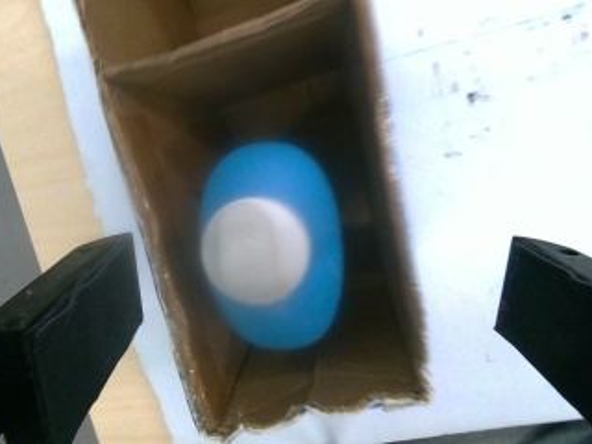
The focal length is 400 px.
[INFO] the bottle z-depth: 11.7 centimetres
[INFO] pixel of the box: <163, 185>
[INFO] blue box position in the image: can't see any blue box
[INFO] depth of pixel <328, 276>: 14.5 centimetres
